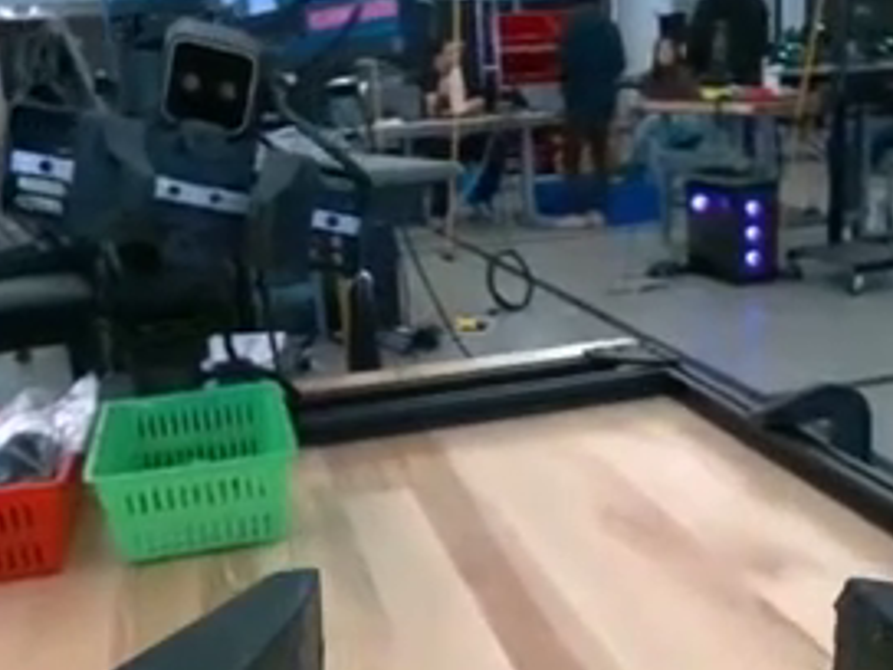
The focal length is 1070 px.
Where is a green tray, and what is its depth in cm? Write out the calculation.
Location: (188, 471)
Opposite edges: (94, 486), (289, 461)
Span in the image = √((289 - 94)² + (486 - 461)²) = 197 px
Physical span ≈ 10.3 cm
Distance from the camera = focal length · physical span / span in the image = 1070 · 10.3 / 197 = 55.9 cm
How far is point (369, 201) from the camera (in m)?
0.56
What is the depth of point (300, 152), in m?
0.55
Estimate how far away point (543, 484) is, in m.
0.67
